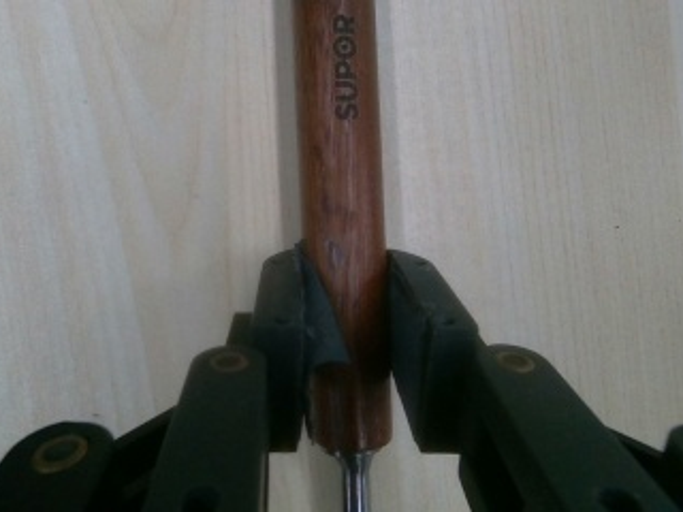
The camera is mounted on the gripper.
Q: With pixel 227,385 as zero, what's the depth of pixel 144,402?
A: 0.048 m.
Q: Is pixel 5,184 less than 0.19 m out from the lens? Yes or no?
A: Yes.
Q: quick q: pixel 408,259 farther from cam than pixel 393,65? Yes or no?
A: No.
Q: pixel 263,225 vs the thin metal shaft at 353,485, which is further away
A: Pixel 263,225.
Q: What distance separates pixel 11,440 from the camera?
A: 0.107 m.
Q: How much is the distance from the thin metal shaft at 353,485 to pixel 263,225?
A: 0.061 m.
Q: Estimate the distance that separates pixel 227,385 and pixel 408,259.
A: 0.044 m.
